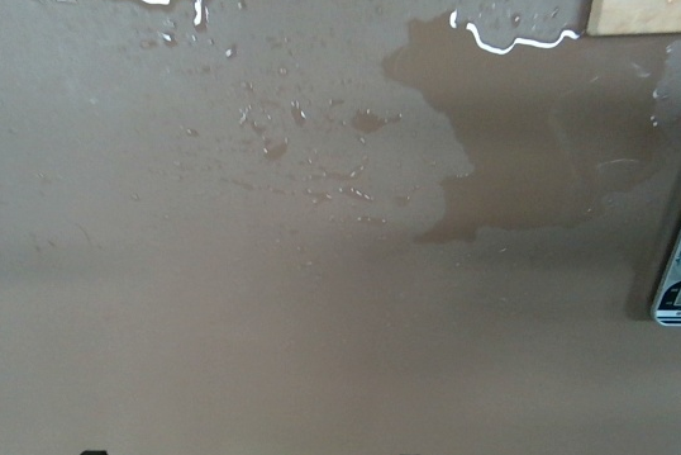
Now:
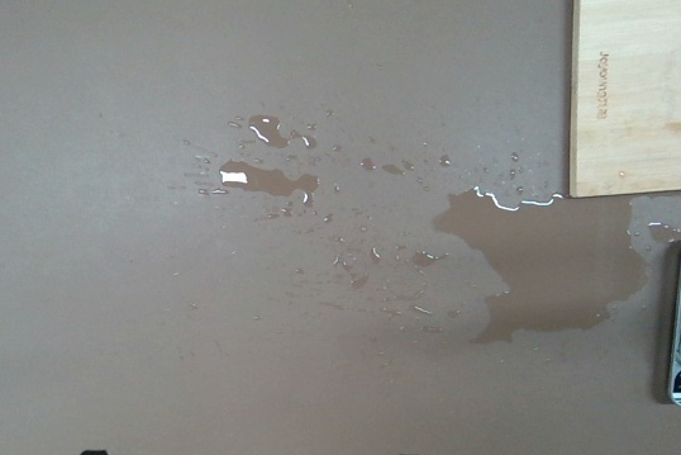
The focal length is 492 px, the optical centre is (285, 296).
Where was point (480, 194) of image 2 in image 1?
[455, 24]
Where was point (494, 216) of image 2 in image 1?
[472, 60]
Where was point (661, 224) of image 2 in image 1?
out of view
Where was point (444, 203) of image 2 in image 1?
[402, 35]
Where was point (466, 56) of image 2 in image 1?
out of view
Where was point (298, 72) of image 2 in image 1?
out of view
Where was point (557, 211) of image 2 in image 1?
[564, 56]
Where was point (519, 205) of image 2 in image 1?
[511, 46]
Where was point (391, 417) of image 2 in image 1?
[314, 329]
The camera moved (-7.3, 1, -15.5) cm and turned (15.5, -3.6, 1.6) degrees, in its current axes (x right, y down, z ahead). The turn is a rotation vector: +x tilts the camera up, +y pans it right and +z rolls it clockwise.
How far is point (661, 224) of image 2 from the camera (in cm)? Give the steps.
In image 1: out of view, so can't triangulate
Depth by eye ~ 57.3 cm
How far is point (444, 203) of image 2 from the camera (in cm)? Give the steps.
In image 1: (402, 35)
Lens distortion: small
Corrected for the turn = (402, 35) rotated by (-15.5, 3.6, -1.6) degrees = (417, 182)
Disparity in x = 417 - 444 = -27 px
Pixels from centre = 417 - 285 = 132 px
Depth = (focal length * move right - pixels from centre * move ahead) / disparity = (492 * (-7.3) - 132 * (-15.5)) / (-27) = (-3591.6 - (-2046)) / (-27) = -1545.6 / (-27) = 57.2 cm
